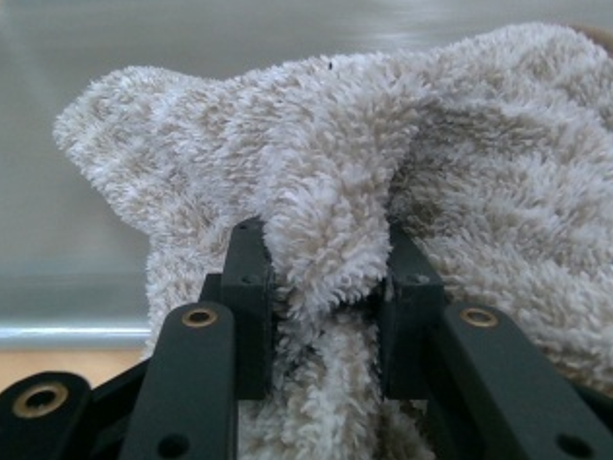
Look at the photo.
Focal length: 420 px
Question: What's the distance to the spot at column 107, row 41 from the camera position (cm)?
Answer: 23.6 cm

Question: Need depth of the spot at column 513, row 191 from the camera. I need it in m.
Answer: 0.101 m

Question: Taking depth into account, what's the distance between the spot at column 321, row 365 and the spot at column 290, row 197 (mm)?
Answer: 33 mm

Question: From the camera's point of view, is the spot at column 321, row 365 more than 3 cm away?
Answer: yes

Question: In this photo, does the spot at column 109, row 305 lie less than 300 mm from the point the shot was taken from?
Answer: yes

